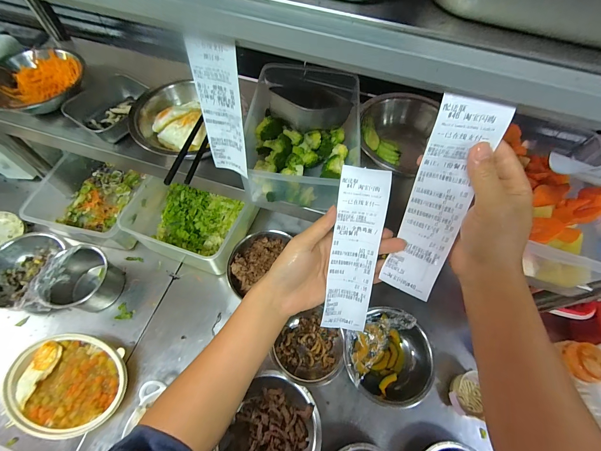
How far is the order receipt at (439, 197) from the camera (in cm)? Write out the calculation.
Endpoints: (481, 100), (393, 287)
Actual size ≈ 20.2 cm
Size in the image = sqrt((481 - 393)^2 + (287 - 100)^2) = 207 px
Focal length ≈ 280 px
Depth = focal length * actual size / size in the image = 280 * 20.2 / 207 = 27.3 cm
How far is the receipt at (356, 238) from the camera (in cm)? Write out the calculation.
Endpoints: (369, 168), (346, 329)
Actual size ≈ 19.0 cm
Size in the image = sqrt((369 - 346)^2 + (329 - 168)^2) = 163 px
Depth = focal length * actual size / size in the image = 280 * 19.0 / 163 = 32.6 cm
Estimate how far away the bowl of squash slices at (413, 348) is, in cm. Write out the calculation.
Endpoints: (387, 306), (387, 406)
Actual size ≈ 21.8 cm
Size in the image = 406 - 306 = 100 px
Depth = focal length * actual size / size in the image = 280 * 21.8 / 100 = 61.0 cm
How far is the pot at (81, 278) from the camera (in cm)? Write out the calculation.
Endpoints: (38, 278), (126, 278)
Actual size ≈ 19.7 cm
Size in the image = 126 - 38 = 88 px
Depth = focal length * actual size / size in the image = 280 * 19.7 / 88 = 62.7 cm
